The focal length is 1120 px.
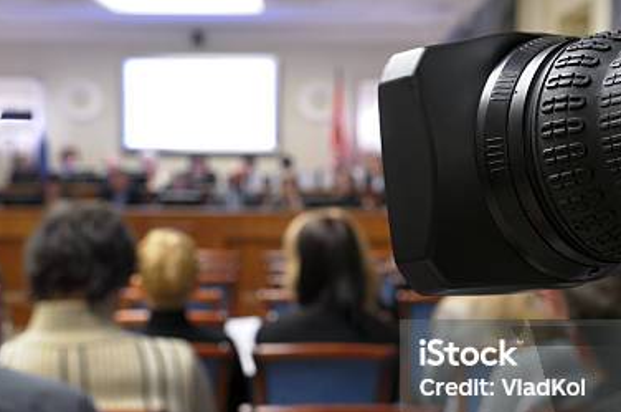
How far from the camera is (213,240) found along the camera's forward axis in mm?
7266

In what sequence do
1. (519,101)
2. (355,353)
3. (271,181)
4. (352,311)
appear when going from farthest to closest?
(271,181)
(352,311)
(355,353)
(519,101)

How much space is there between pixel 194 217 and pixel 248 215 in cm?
36

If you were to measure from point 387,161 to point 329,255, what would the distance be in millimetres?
2143

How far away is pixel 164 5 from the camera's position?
10.7 meters

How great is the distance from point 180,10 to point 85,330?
846 centimetres

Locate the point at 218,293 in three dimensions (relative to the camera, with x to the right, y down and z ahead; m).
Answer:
(-0.34, 0.32, 4.09)

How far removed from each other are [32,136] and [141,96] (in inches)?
242

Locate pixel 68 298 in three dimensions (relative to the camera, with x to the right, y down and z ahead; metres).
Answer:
(-0.43, 0.16, 1.96)

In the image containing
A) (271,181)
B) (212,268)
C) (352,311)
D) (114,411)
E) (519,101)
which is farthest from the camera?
(271,181)

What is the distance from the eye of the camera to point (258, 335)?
2.75 m

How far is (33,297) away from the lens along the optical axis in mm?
1961

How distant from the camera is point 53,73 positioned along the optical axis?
40.8ft

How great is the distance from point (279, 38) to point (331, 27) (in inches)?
46.4

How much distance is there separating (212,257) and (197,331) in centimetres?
370

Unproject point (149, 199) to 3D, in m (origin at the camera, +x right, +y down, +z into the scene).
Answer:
(-1.10, -0.04, 7.67)

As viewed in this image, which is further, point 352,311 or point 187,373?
point 352,311

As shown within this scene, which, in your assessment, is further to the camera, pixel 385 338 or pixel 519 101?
pixel 385 338

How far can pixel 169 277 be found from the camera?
9.02ft

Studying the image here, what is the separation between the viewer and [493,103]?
557 mm

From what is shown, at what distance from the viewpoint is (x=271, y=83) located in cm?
1190

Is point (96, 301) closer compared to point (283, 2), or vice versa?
point (96, 301)

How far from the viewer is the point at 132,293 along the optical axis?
3.96 metres
